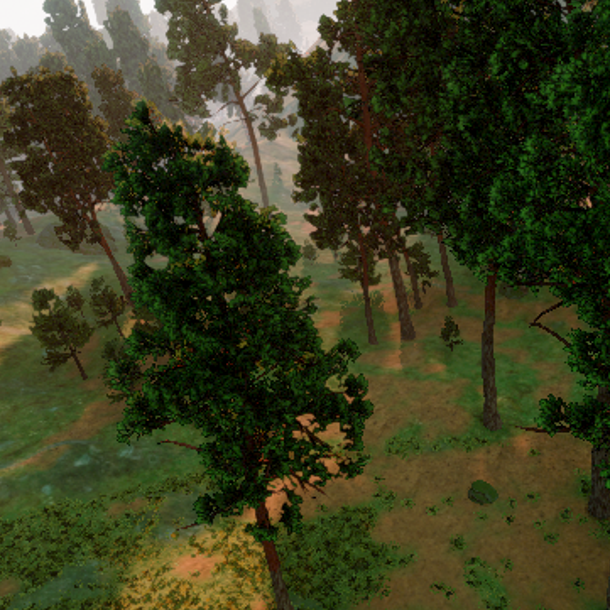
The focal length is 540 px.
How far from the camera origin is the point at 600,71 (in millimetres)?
12235

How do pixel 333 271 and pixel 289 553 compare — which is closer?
pixel 289 553

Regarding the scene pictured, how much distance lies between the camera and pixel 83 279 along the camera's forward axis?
68.2m

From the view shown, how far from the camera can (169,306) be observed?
16.3 metres

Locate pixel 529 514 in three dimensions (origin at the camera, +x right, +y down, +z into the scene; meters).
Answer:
(13.37, 12.38, 30.71)

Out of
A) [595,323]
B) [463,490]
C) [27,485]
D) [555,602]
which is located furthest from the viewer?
[27,485]

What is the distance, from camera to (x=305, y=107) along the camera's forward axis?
4192 centimetres

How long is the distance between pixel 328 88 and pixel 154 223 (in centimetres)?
3203

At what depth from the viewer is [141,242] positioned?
15636 millimetres

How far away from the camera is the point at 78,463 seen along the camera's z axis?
37.9 meters

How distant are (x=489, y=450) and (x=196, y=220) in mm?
28611

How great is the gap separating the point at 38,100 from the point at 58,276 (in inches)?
869

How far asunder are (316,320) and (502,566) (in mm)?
33405

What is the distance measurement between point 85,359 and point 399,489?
32.8 metres

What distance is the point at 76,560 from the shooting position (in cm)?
3133

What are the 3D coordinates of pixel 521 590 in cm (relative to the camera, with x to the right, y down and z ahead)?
(1121, 1469, 2682)

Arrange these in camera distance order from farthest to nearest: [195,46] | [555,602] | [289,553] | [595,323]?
[195,46], [289,553], [555,602], [595,323]

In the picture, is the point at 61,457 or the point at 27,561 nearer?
the point at 27,561

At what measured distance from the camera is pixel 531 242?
14.7 metres

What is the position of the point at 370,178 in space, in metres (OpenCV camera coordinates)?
(5.53, -10.27, 43.35)

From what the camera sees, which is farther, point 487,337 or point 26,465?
point 26,465

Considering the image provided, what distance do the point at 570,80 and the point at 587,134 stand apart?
1717mm

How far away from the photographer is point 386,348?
51.0 m
